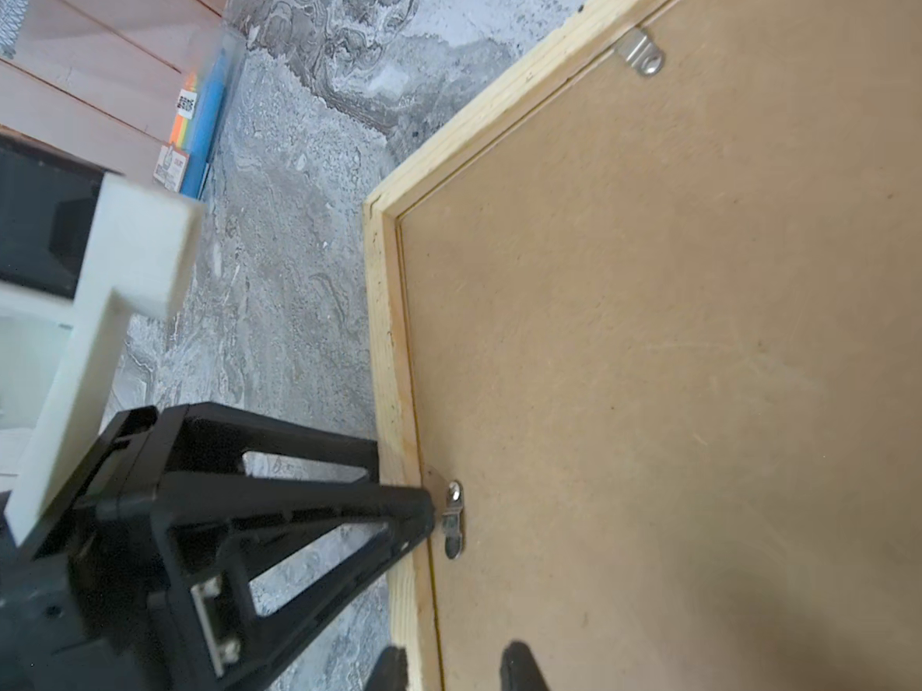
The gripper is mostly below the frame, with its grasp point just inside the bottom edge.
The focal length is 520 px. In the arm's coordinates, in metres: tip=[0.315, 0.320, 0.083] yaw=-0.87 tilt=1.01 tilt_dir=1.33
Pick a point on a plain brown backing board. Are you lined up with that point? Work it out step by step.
Plain brown backing board: pixel (817, 298)
Where the gripper would land, going straight down: (601, 632)
Gap right in the picture ≈ 0.060 m
Gap up in the picture ≈ 0.068 m
Picture right, in the arm's axes = (cos(yaw), sin(yaw)) = (cos(-0.87), sin(-0.87)) = (0.645, -0.764)
Picture up, in the arm's axes = (-sin(yaw), cos(yaw)) = (0.764, 0.645)
Move = gap right × picture right + gap up × picture up = 0.060 × (0.645, -0.764) + 0.068 × (0.764, 0.645) = (0.091, -0.002) m
New position = tip + move = (0.315, 0.320) + (0.091, -0.002) = (0.406, 0.318) m
Distance to move = √(0.091² + (-0.002)²) = 0.091 m
Lined up (within 0.02 m)? 0.091 ≥ 0.02, so no
